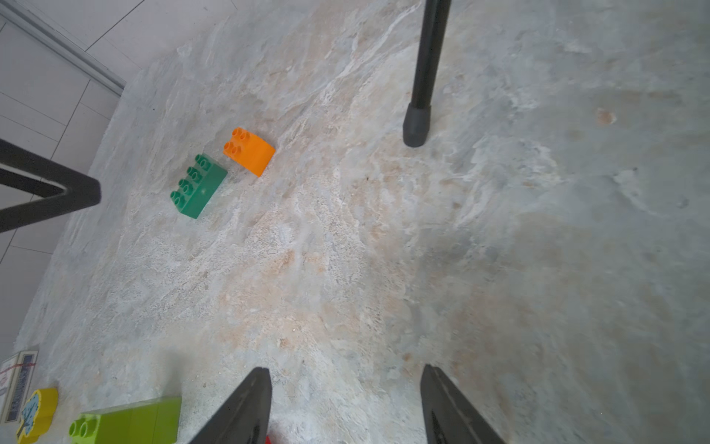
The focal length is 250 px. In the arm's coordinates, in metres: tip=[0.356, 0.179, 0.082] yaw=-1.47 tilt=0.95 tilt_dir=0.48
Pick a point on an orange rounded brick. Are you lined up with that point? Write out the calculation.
Orange rounded brick: at (247, 150)
Spot straight below the gripper: (395, 366)
Gap right in the picture: about -0.130 m
Gap up in the picture: about 0.177 m
Picture right, in the arm's axes = (cos(yaw), sin(yaw)) = (cos(-1.47), sin(-1.47)) = (0.101, -0.995)
Picture up, in the arm's axes = (-sin(yaw), cos(yaw)) = (0.995, 0.101)
Move = gap right * picture right + gap up * picture up = -0.130 * (0.101, -0.995) + 0.177 * (0.995, 0.101) = (0.163, 0.147) m
New position = tip + move = (0.356, 0.179) + (0.163, 0.147) = (0.519, 0.326) m
Distance to move = sqrt(0.163^2 + 0.147^2) = 0.219 m
Lined up (within 0.02 m)? 0.219 >= 0.02, so no
